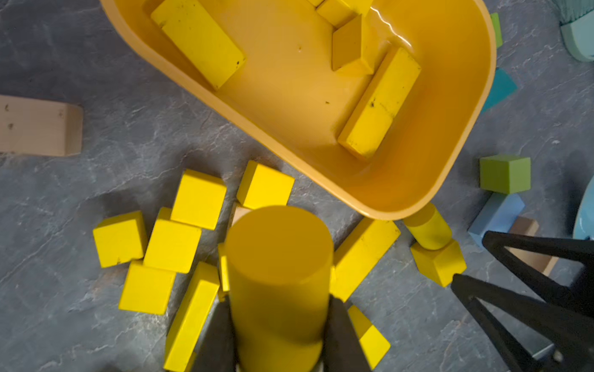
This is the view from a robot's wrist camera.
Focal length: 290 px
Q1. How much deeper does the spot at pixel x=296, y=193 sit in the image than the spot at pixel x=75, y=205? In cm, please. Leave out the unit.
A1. 5.9

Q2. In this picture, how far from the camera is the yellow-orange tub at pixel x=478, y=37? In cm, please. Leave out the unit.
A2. 21.0

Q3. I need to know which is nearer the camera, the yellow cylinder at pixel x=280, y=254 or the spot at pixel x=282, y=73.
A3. yellow cylinder at pixel x=280, y=254

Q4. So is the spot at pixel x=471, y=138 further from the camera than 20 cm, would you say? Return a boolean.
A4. true

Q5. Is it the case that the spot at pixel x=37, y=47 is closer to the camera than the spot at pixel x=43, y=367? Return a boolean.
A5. true

